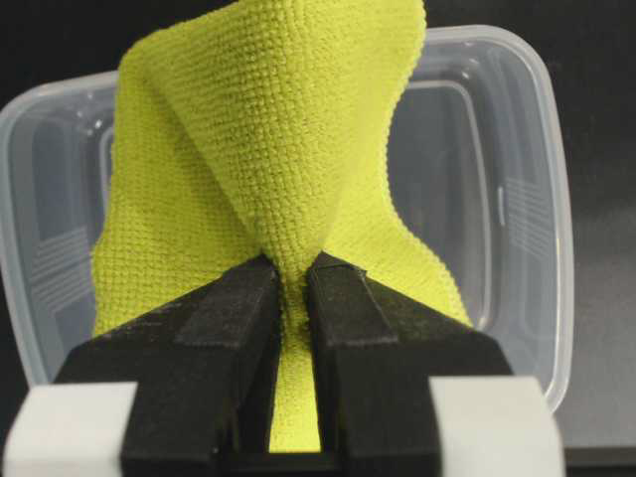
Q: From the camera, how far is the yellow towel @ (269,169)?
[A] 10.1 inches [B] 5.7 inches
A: [B]
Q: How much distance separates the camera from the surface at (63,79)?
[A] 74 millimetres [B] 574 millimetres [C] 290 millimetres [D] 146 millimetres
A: [C]
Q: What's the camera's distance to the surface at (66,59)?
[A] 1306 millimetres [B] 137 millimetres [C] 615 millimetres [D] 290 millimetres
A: [D]
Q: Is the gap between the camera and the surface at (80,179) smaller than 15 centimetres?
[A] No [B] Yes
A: [A]
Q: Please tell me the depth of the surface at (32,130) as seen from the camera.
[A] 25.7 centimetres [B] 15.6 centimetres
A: [A]
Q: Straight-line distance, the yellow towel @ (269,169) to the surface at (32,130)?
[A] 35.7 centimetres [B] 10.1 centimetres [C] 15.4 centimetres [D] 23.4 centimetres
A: [C]
